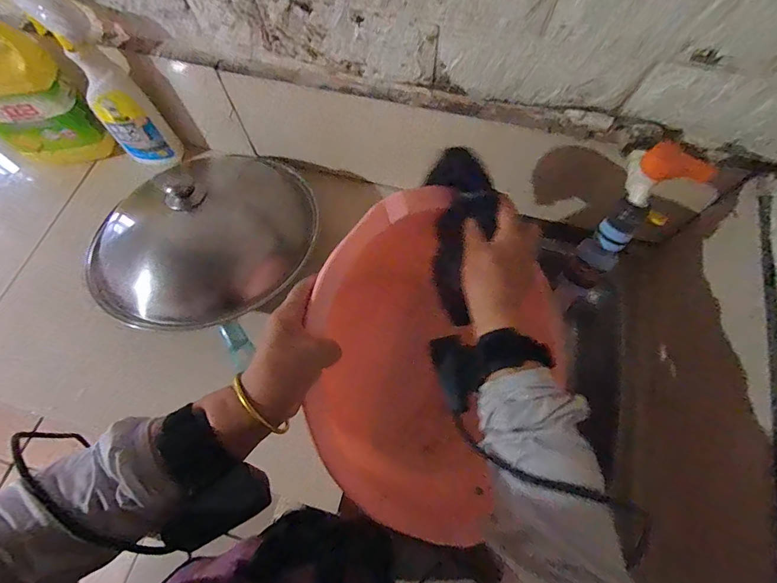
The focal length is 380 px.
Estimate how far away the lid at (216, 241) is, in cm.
56.9
